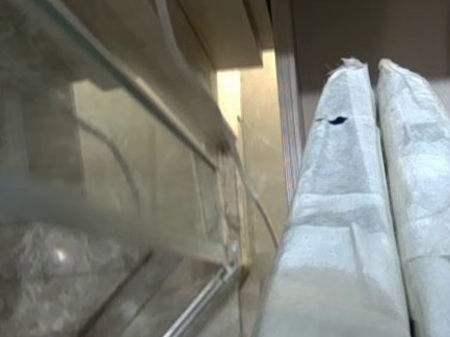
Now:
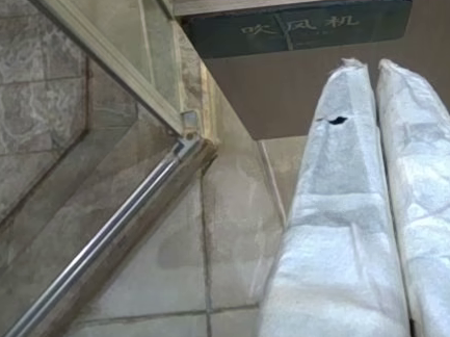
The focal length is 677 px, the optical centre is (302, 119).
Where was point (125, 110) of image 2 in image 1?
[180, 240]
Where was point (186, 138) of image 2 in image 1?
[228, 266]
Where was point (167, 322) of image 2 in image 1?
out of view
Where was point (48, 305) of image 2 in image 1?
out of view
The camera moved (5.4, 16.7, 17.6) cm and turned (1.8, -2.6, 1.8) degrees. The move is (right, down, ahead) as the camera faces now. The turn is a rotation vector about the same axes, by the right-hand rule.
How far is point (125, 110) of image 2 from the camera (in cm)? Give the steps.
Same point in image 1: (180, 240)
Lens distortion: small
Corrected for the turn = (180, 240) rotated by (-1.8, 2.6, -1.8) degrees = (215, 264)
Parallax in y = 264 - 110 = 154 px
Pixels from centre = 264 - 119 = 145 px
Depth = (focal length · move down - pixels from centre · move ahead) / parallax = (677 · 16.7 - 145 · 17.6) / 154 = (11305.9 - 2552) / 154 = 8753.9 / 154 = 56.8 cm
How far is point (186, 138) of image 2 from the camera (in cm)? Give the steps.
Same point in image 1: (228, 266)
Lens distortion: small
Corrected for the turn = (228, 266) rotated by (-1.8, 2.6, -1.8) degrees = (264, 290)
Parallax in y = 290 - 138 = 152 px
Pixels from centre = 290 - 119 = 171 px
Depth = (focal length · move down - pixels from centre · move ahead) / parallax = (677 · 16.7 - 171 · 17.6) / 152 = (11305.9 - 3009.6) / 152 = 8296.3 / 152 = 54.6 cm
